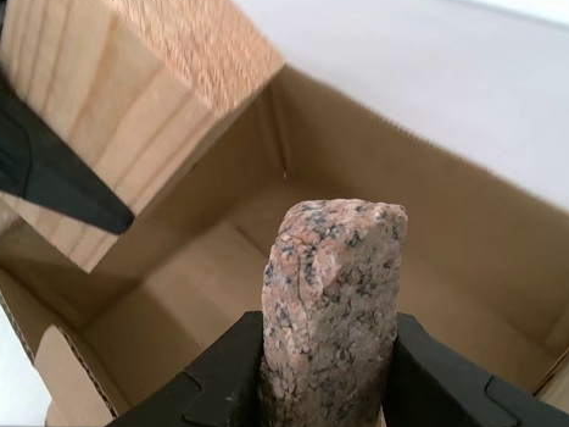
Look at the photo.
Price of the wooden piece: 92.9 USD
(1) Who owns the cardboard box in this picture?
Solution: I can't tell from the photo who owns the box.
(2) Find the distance between the bare box floor near (446, 326) and the surface at (430, 340). (in cm) Digits only.
Solution: 20.5
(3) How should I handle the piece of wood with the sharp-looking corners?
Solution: Grip its flat sides firmly; watch for splinters.
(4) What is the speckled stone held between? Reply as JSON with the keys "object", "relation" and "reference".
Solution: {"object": "speckled stone", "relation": "between", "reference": "black gripper fingers"}
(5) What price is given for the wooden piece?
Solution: 92.9 USD
(6) Say which is more distant from the camera: the surface at (430, 340) or the bare box floor near (446, 326).
Solution: bare box floor near (446, 326)
(7) Is the distance from the camera to the surface at (321, 259) smaller than the distance from the camera to the surface at (423, 175)? Answer yes or no.
Solution: yes
